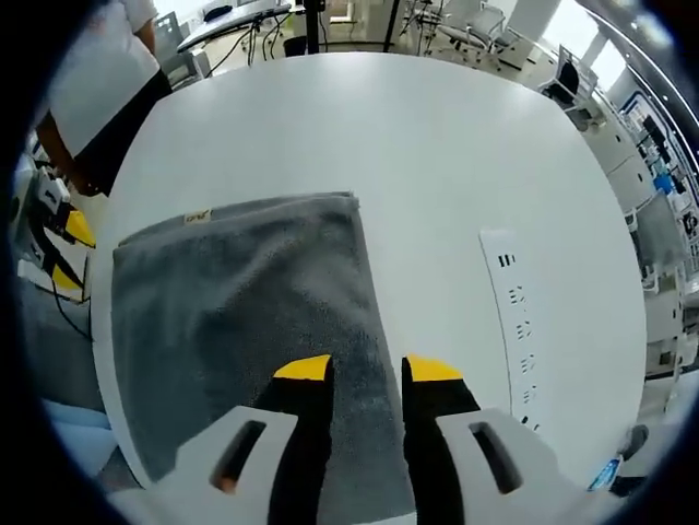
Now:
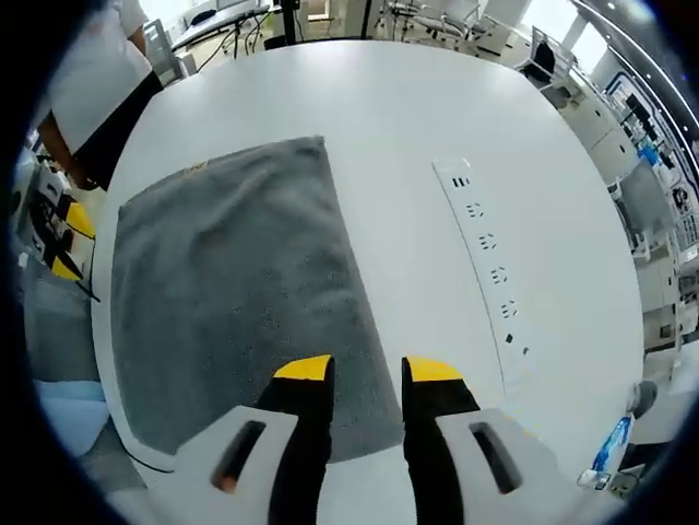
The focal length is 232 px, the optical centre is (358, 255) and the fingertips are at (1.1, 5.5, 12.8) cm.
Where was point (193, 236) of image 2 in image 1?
[200, 314]
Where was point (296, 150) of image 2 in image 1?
[323, 215]
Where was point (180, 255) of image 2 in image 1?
[187, 332]
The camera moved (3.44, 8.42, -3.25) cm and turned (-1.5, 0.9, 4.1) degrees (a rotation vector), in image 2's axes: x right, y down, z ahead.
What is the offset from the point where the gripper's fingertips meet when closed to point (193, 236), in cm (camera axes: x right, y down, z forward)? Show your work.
In image 1: (200, 314)
Lens distortion: too large to triangulate
Estimated depth ≈ 21.1 cm
Right of the camera ≈ -18.4 cm
Down from the camera ≈ -2.1 cm
From the fingertips = (right, down, depth) − fingertips = (-18.4, -2.1, 21.1) − (1.1, 5.5, 12.8) = (-19.5, -7.6, 8.3) cm
If I closed now, would that point be between the fingertips? no
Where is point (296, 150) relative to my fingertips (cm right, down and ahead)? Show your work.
In image 1: (323, 215)
Lens distortion: too large to triangulate
Estimated depth ≈ 25.4 cm
Right of the camera ≈ -7.5 cm
Down from the camera ≈ -12.8 cm
From the fingertips = (right, down, depth) − fingertips = (-7.5, -12.8, 25.4) − (1.1, 5.5, 12.8) = (-8.6, -18.3, 12.6) cm
If I closed now, would that point be between the fingertips? no
